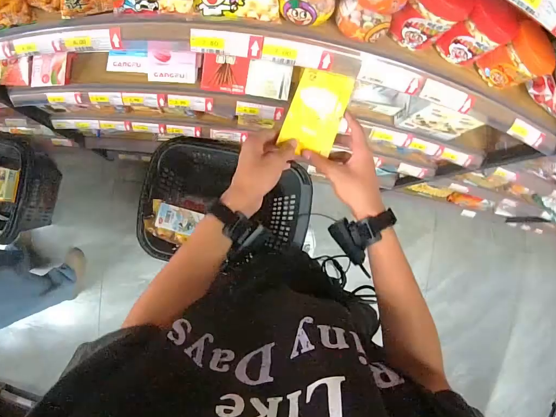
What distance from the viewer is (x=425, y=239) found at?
1.656m

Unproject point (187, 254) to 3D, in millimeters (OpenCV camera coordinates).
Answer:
(-106, 54, 381)

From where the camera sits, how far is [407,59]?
1.371ft

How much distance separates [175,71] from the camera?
1.896 feet

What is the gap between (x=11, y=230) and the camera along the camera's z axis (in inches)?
37.14

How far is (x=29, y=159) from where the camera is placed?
3.284 ft

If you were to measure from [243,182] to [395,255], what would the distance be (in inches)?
8.97

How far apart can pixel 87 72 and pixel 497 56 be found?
74.9cm

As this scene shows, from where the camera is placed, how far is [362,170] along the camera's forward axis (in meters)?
0.463

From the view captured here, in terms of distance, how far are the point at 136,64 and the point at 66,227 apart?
3.758 feet

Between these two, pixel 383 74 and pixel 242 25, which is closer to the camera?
pixel 242 25

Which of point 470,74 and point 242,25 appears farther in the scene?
point 470,74

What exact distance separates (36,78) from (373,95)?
0.720 meters

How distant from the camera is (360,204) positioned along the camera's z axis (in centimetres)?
45.0

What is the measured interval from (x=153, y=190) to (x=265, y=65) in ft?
1.997

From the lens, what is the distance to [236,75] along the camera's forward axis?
585 millimetres

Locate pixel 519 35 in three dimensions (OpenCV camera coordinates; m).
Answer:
(0.325, -0.235, 0.310)

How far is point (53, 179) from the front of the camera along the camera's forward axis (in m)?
1.290

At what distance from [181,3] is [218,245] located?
0.315 m

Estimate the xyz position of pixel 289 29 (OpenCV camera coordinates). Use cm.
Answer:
(2.0, -23.4, 39.1)
